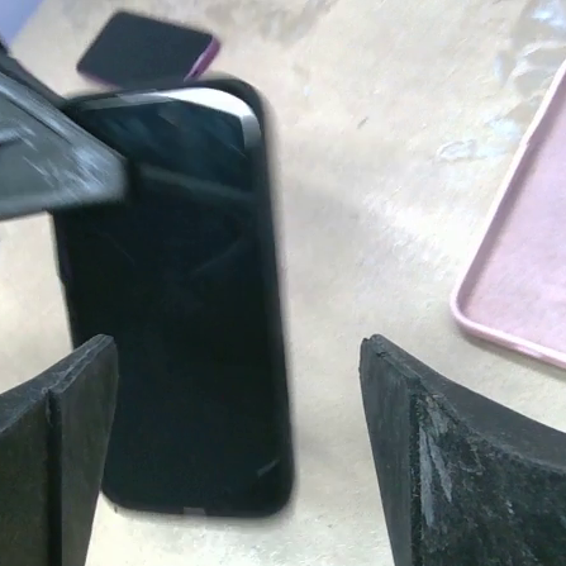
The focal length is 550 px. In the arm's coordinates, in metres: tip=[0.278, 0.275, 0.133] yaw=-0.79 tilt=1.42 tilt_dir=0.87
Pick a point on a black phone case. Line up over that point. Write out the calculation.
Black phone case: pixel (276, 338)
Where the gripper would land: (288, 378)
Gap right in the image ≈ 0.001 m
Gap up in the image ≈ 0.011 m
Image right, in the arm's axes = (cos(yaw), sin(yaw)) = (cos(-0.79), sin(-0.79)) = (0.704, -0.710)
Image up, in the arm's axes = (-sin(yaw), cos(yaw)) = (0.710, 0.704)
Move = gap right · image right + gap up · image up = 0.001 · (0.704, -0.710) + 0.011 · (0.710, 0.704) = (0.009, 0.007) m
Target = tip + move = (0.278, 0.275) + (0.009, 0.007) = (0.287, 0.282) m
Distance to move = √(0.009² + 0.007²) = 0.011 m
Lined up already (within 0.02 m)? 0.011 < 0.02, so yes
